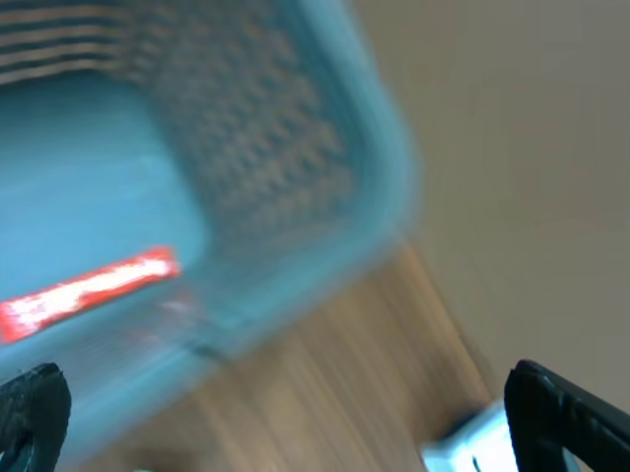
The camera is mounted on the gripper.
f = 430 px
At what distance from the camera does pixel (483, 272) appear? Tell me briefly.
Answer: It's roughly 22.8 inches from the lens.
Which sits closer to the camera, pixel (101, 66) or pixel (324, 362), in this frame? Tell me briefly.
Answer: The nearer one is pixel (101, 66).
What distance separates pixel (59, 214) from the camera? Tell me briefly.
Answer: It's 15.3 inches away.
